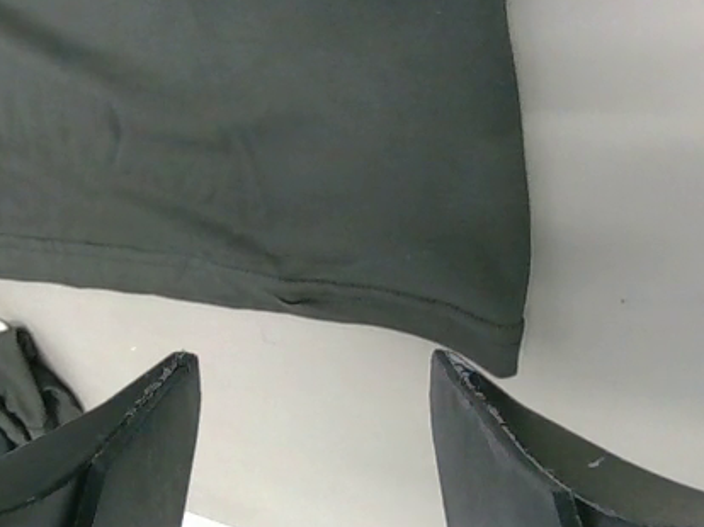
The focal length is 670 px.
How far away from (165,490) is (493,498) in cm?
5.8

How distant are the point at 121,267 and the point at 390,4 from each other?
188 mm

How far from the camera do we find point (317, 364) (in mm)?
298

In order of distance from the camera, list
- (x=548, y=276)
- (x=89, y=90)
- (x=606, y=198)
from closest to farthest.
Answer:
(x=606, y=198) → (x=548, y=276) → (x=89, y=90)

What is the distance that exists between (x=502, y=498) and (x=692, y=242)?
0.439 ft

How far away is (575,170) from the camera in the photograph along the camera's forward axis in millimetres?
197

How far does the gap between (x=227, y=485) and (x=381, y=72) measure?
0.964 feet

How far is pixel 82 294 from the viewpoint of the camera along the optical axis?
0.346 metres

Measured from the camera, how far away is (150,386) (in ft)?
0.392

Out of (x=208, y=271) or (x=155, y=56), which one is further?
(x=208, y=271)

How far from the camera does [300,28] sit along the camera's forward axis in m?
0.205

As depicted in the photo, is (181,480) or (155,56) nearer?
(181,480)

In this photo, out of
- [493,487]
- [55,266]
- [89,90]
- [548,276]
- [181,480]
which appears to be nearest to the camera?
[493,487]

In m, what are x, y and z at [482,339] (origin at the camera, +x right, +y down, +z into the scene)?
(0.045, 0.027, 0.235)

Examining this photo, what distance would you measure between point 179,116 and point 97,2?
0.048m

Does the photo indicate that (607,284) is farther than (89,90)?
No

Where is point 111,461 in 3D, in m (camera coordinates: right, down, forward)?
(-0.032, 0.027, 0.086)

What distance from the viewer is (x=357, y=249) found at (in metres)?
0.243

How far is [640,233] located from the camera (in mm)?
200

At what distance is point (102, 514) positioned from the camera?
0.269 feet

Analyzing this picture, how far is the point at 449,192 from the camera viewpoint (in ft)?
0.705

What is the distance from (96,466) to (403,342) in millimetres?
193

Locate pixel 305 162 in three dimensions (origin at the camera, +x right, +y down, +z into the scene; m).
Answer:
(-0.017, -0.035, 0.233)
